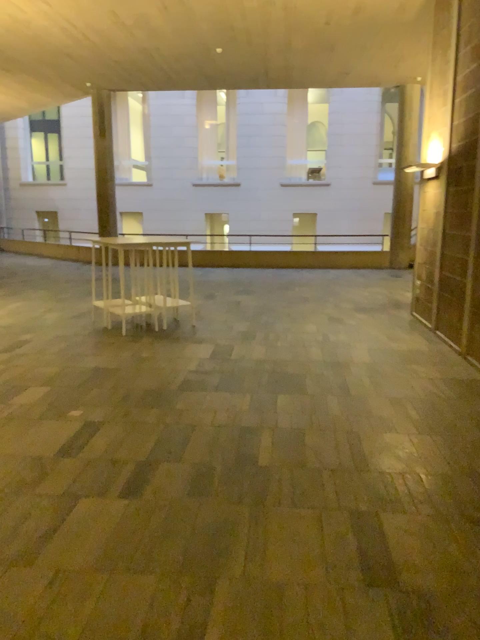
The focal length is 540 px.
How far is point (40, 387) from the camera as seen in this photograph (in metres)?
4.67

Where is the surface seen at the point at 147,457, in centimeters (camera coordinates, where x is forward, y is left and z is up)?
(342, 59, -92)

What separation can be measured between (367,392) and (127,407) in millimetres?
2038

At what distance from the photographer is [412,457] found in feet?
11.3

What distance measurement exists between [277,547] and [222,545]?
0.85ft

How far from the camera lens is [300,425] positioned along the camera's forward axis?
3.94 metres

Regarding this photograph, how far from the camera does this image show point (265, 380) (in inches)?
196

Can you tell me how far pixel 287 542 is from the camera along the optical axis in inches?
101

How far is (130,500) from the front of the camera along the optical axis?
2.93 meters

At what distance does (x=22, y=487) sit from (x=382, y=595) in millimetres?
2026

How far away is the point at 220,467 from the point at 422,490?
119 centimetres

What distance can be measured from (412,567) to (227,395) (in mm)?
2398

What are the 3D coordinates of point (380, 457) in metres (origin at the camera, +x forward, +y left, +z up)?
(3.44, -0.91, -0.93)

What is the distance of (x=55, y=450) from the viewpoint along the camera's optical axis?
3.52 meters

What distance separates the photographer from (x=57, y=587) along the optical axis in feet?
7.39

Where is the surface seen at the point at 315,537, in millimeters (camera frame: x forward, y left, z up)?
(2607, -371, -1094)

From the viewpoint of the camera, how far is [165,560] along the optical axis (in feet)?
7.99
